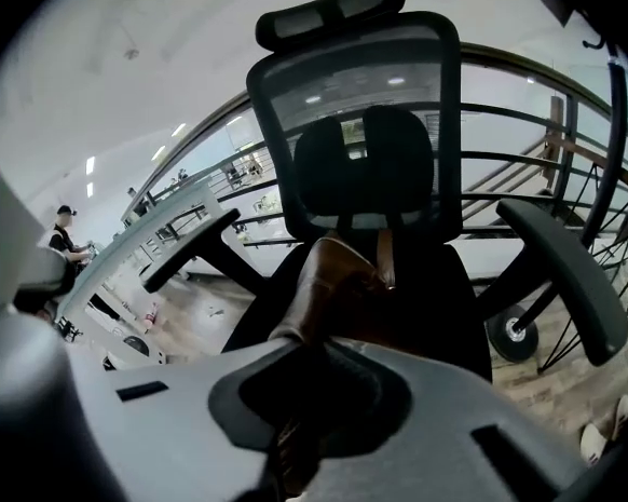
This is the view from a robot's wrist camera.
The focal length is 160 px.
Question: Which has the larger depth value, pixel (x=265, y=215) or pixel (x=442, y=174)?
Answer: pixel (x=265, y=215)

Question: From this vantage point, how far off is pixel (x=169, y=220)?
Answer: approx. 50 cm

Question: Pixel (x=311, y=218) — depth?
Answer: approx. 45 cm

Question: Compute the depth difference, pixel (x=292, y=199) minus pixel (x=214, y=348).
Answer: approx. -36 cm

